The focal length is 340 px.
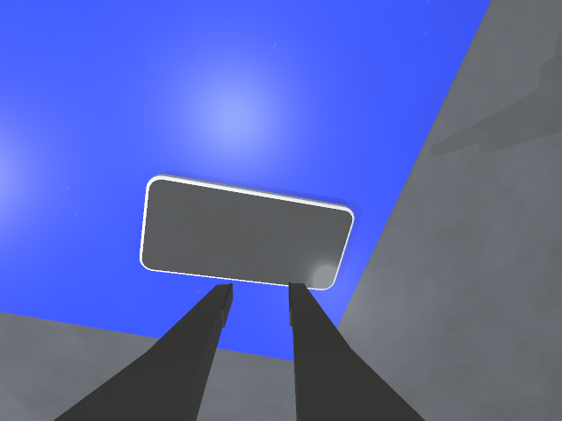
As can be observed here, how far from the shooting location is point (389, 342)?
0.307 metres

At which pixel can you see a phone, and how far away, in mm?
(241, 233), 237 mm

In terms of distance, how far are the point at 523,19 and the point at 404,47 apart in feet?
0.280

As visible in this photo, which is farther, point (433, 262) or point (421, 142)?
point (433, 262)

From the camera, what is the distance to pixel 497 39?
22.6cm

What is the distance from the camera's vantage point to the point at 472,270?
291mm

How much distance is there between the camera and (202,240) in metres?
0.235

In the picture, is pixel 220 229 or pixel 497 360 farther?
pixel 497 360

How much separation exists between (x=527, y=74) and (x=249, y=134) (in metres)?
0.201

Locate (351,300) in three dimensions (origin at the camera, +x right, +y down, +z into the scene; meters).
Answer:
(0.060, 0.076, 0.284)

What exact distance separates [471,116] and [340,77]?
0.341 feet

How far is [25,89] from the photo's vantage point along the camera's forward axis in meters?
0.195

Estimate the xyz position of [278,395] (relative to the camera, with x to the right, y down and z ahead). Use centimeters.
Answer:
(-0.2, 17.1, 31.0)

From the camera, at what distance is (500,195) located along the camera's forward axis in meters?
0.269

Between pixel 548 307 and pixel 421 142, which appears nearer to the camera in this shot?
pixel 421 142

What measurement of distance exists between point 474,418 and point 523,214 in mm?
238

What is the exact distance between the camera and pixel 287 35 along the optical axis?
20.5cm

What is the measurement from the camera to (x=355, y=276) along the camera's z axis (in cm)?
27.4
